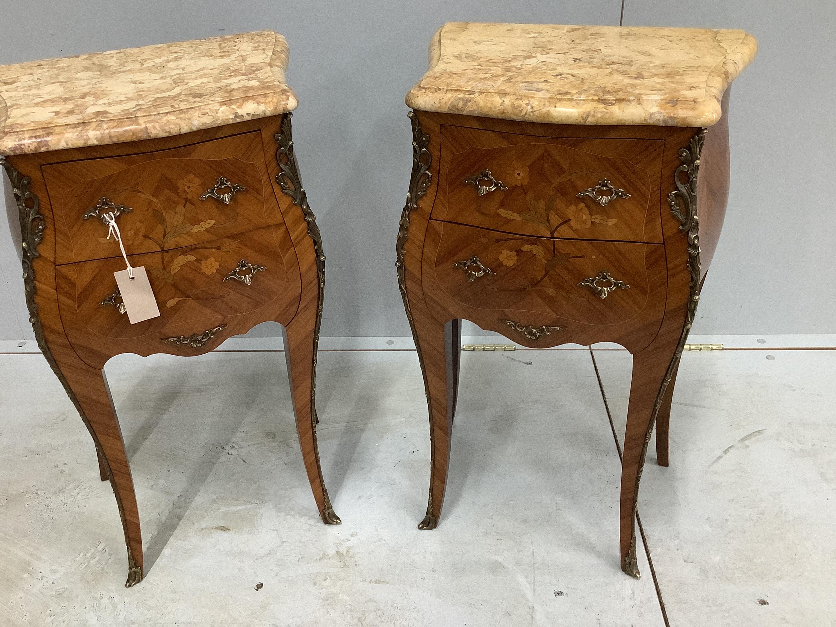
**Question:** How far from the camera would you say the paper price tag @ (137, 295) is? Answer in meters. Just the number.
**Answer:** 1.28

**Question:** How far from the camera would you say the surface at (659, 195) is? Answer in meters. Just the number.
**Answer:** 1.18

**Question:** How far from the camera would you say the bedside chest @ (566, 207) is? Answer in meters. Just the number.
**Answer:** 1.22

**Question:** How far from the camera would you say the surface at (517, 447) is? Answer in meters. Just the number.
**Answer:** 1.77

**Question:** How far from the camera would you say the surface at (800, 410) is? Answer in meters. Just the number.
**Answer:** 1.81

